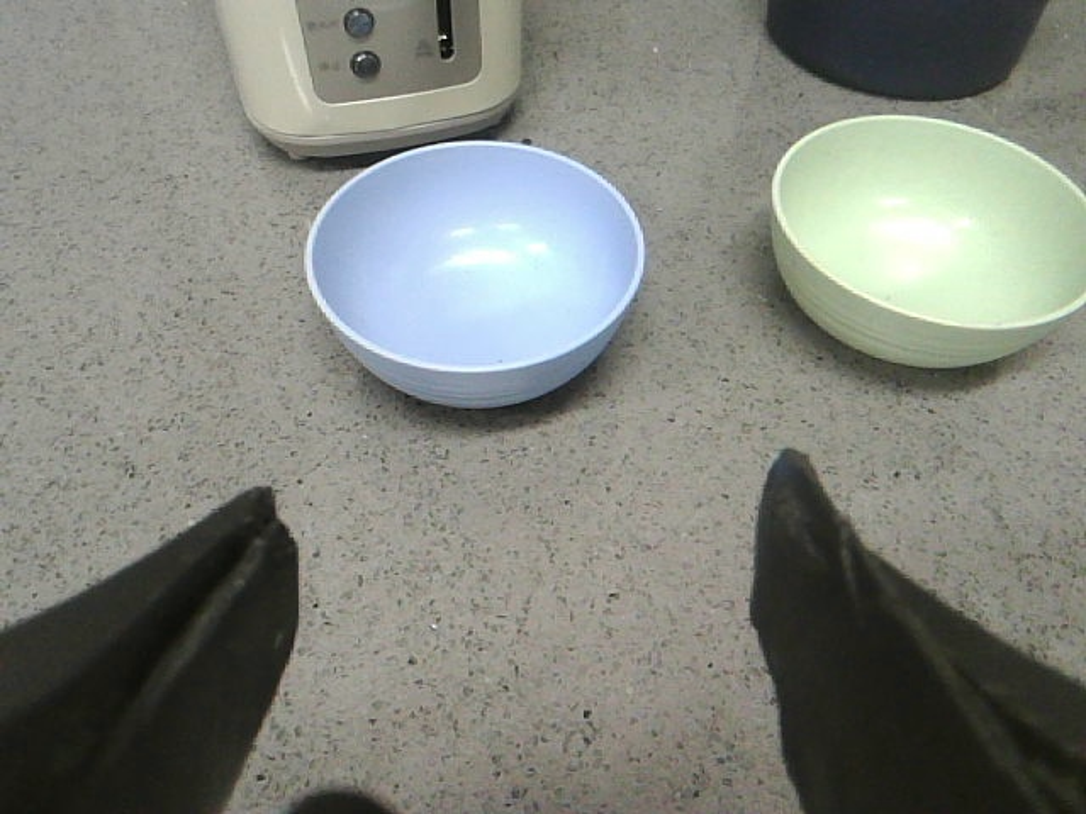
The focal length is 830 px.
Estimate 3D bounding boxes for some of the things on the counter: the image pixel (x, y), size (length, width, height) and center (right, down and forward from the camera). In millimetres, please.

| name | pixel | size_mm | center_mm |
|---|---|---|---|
| blue bowl | [469, 273] | [131, 128, 56] | [-27, -48, 347] |

